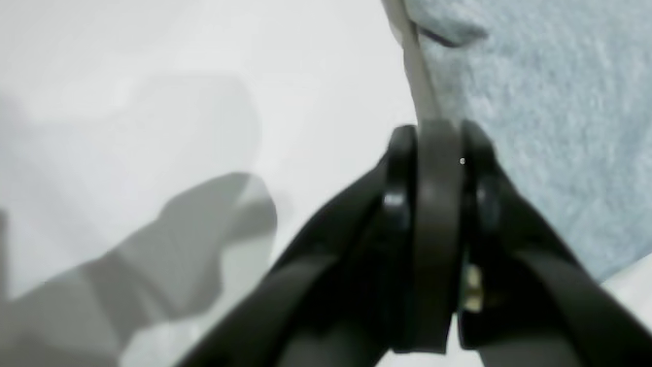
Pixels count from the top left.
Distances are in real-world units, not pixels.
What's the spatial distance between the spot at (85, 165) and the spot at (142, 107)? A rough figure will do.
1 inch
Find the depth of the spot at (7, 109). A rough figure will do.
7 inches
What's the depth of the spot at (195, 317) in this frame? A rough figure will do.
8 inches
Please estimate how far the spot at (149, 65) lies from the spot at (629, 129). A rough figure will do.
9 inches
How far away does the spot at (127, 46) sit from the point where this was shot? A rough figure will do.
7 inches
